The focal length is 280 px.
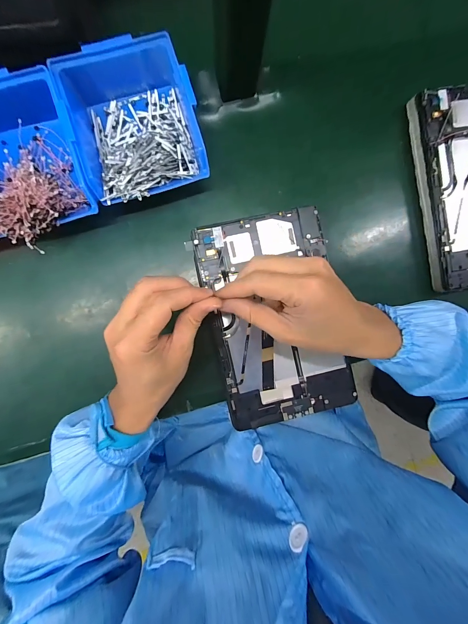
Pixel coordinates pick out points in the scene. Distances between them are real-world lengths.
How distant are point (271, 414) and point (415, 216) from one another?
0.320 metres

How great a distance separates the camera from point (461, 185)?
1.089 ft

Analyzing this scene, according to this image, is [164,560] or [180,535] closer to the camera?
[164,560]

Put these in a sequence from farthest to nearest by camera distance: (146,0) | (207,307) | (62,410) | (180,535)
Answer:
(146,0), (62,410), (180,535), (207,307)

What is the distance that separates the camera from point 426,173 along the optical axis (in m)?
0.331

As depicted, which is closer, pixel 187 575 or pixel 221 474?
pixel 187 575

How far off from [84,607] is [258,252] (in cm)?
36.6

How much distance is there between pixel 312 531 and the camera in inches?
9.45

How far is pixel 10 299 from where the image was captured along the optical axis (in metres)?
0.337

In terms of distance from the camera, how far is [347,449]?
1.078ft

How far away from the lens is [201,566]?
0.252m

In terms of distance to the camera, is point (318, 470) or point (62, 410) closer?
point (318, 470)

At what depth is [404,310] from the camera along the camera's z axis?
270mm

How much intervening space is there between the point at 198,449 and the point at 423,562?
0.986ft

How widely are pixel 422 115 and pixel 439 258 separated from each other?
175 millimetres

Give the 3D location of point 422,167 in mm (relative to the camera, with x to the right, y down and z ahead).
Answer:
(234, -181, 335)

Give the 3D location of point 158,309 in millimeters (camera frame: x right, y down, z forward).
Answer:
(-57, -3, 211)

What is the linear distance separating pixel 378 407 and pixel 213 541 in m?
0.914

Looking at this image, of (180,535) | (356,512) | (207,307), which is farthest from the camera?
(180,535)

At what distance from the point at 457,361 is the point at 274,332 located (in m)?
0.193

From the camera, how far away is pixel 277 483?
293mm

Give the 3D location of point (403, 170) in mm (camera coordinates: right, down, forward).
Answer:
(229, -192, 365)

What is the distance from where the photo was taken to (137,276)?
1.156 ft
